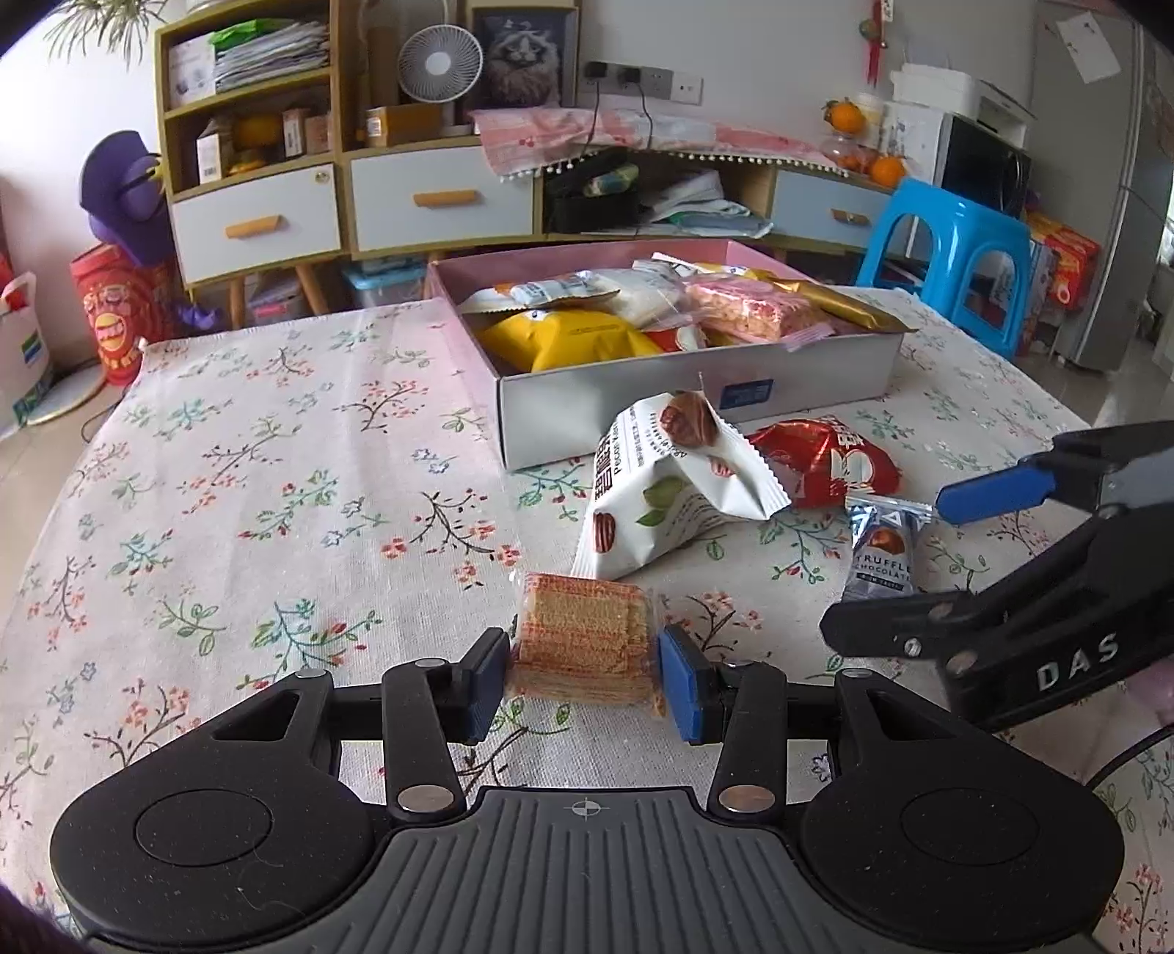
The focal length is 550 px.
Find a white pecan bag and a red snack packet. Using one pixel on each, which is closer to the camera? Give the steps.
White pecan bag: at (674, 472), depth ≈ 17.8 cm
Red snack packet: at (821, 459), depth ≈ 21.6 cm
Depths: 17.8 < 21.6
Closer: white pecan bag
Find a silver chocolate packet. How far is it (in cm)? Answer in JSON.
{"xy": [886, 525], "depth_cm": 19.1}
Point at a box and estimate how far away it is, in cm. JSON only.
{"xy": [552, 415], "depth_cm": 23.2}
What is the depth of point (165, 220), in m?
0.78
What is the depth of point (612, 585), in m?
0.16
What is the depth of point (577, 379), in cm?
22.5
